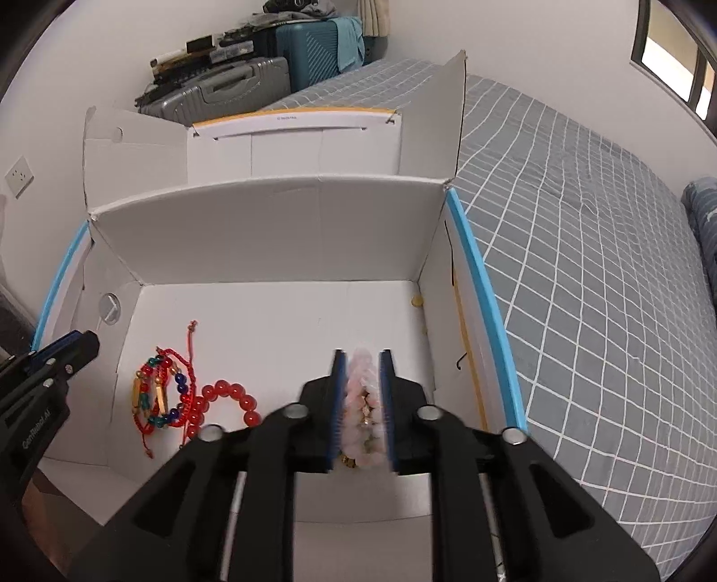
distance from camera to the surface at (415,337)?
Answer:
Around 245 millimeters.
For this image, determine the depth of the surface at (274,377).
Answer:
Somewhere near 217 millimeters.
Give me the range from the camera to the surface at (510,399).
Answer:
It's roughly 107 millimeters from the lens.
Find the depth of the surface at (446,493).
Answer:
The depth is 46 millimeters.
